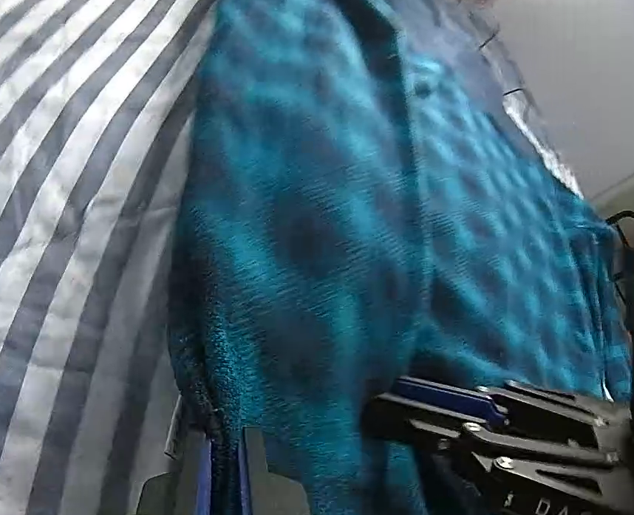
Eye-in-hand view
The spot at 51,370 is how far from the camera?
It's 140 mm away.

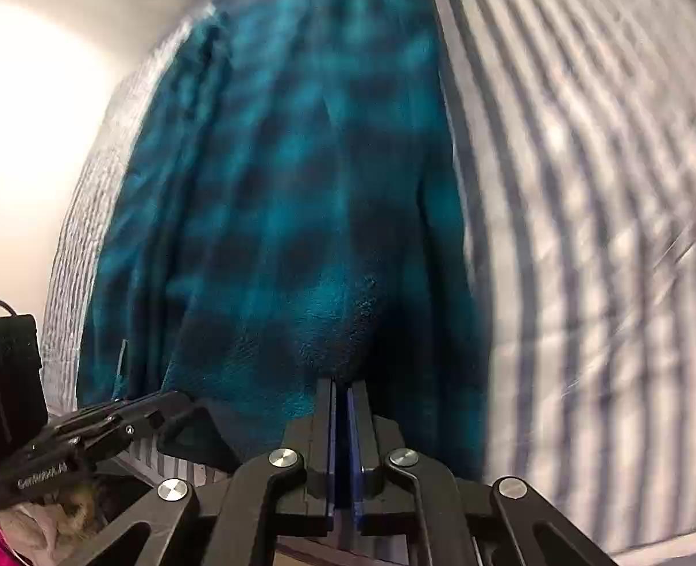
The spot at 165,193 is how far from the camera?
It's 275 mm away.

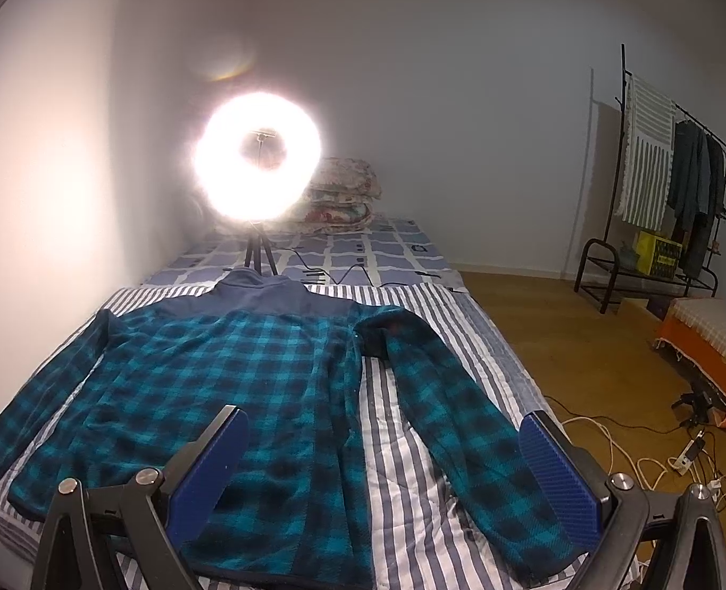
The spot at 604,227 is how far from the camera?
It's 1798 mm away.

